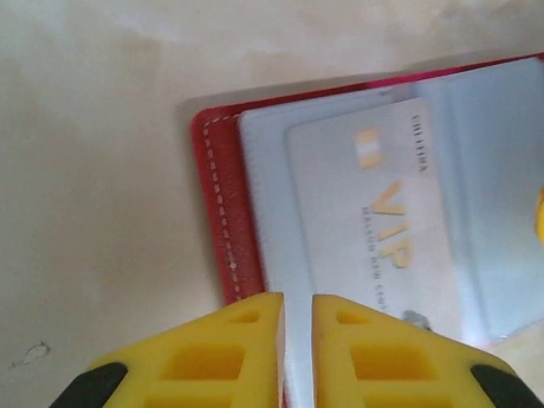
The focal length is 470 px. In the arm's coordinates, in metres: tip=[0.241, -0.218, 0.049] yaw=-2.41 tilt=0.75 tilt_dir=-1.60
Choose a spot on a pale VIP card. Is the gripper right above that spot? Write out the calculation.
Pale VIP card: pixel (364, 166)
Going straight down, the gripper lands at: (230, 284)
Offset right in the image ≈ 0.038 m
Offset up in the image ≈ 0.032 m
Image right, in the arm's axes = (cos(yaw), sin(yaw)) = (cos(-2.41), sin(-2.41)) = (-0.744, -0.668)
Image up, in the arm's axes = (-sin(yaw), cos(yaw)) = (0.668, -0.744)
Move = offset right · image right + offset up · image up = 0.038 · (-0.744, -0.668) + 0.032 · (0.668, -0.744) = (-0.007, -0.049) m
Target = tip + move = (0.241, -0.218) + (-0.007, -0.049) = (0.234, -0.267) m
Length of the move = √((-0.007)² + (-0.049)²) = 0.049 m
Lined up (within 0.02 m)? 0.049 ≥ 0.02, so no
